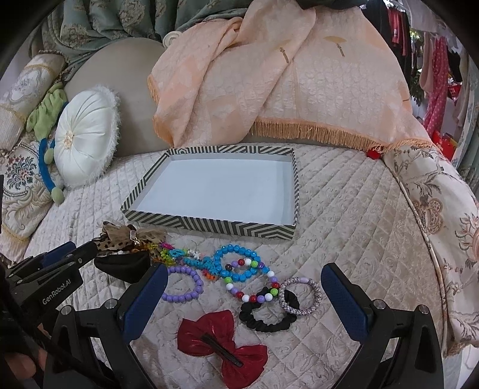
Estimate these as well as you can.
Input: Which is at a greater distance from the camera, the black scrunchie at (261, 325) or the empty striped tray at (210, 223)?
Output: empty striped tray
Input: What's the distance from my viewpoint to the peach fringed throw at (270, 75), in m? No need to be exact.
Output: 0.36
Input: I'd like to know which is nearer the camera: the quilted bed at (344, 215) or the red bow clip at (221, 338).
Output: red bow clip
Input: Is the point at (320, 210) further away from the camera than the point at (184, 130)? (Y/N)
Output: N.
Input: Give me the depth of the point at (188, 263). In m, please. No need to be exact.
Output: 0.25
Input: What is the distance between the camera and the point at (263, 83), in m? No need to be exact.
Output: 0.37
